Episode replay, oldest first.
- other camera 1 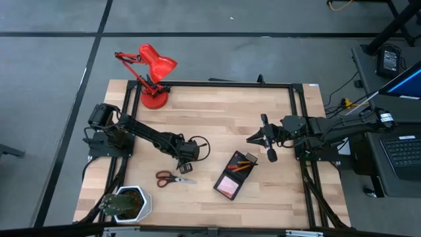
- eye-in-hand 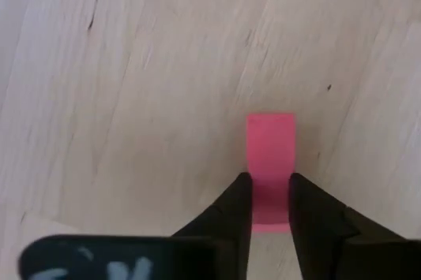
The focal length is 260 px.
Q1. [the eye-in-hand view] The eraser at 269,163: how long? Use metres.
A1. ~0.044 meters

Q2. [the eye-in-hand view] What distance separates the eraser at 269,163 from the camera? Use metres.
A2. ~0.093 meters

